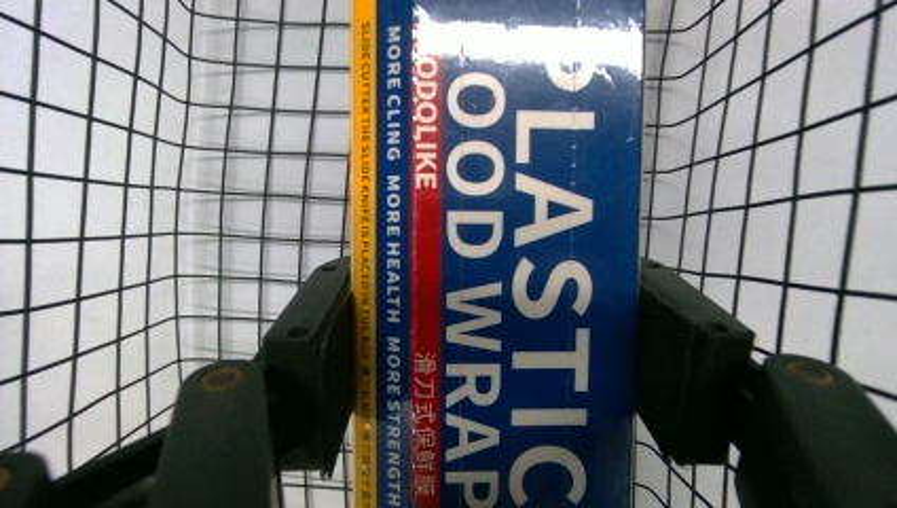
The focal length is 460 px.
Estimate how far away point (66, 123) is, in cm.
14.8
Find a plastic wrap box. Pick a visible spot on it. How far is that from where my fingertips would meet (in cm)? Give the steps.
Where the fingertips would meet: pixel (484, 280), depth ≈ 11.2 cm
Plastic wrap box: pixel (508, 244), depth ≈ 7.0 cm
Forward = object depth - fingertip depth = 7.0 - 11.2 = -4.2 cm
Right of the fingertips ≈ 0.0 cm
Down from the fingertips ≈ -0.8 cm
Straight-line distance = √(forward² + right² + down²) = √((-4.2)² + 0.0² + (-0.8)²) = 4.3 cm
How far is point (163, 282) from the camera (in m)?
0.148
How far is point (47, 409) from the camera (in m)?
0.154
